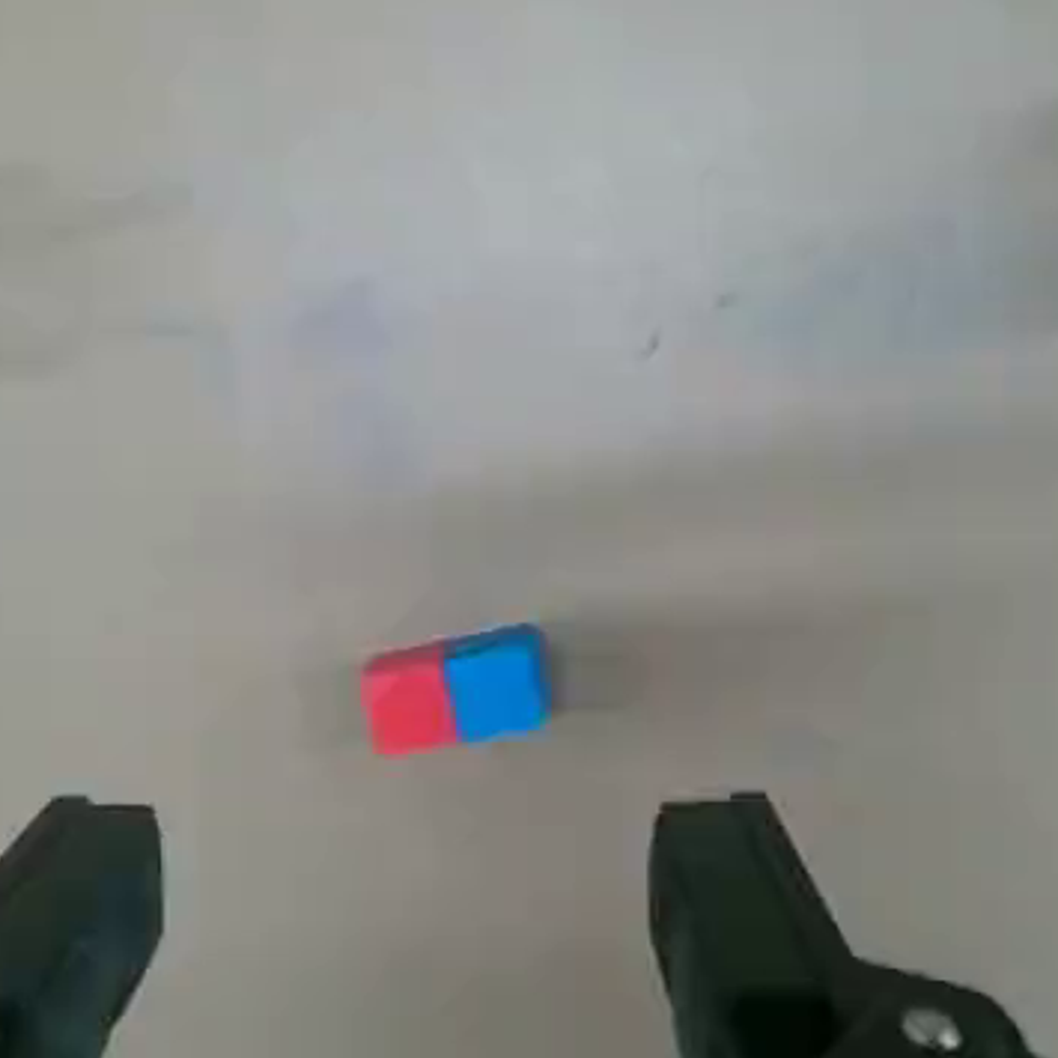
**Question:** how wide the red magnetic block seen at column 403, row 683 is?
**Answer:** 36 millimeters.

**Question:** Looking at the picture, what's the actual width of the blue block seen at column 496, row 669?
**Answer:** 39 millimeters.

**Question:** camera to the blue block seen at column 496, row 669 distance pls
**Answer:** 468 millimeters.

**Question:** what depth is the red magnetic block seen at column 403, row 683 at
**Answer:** 472 millimeters.

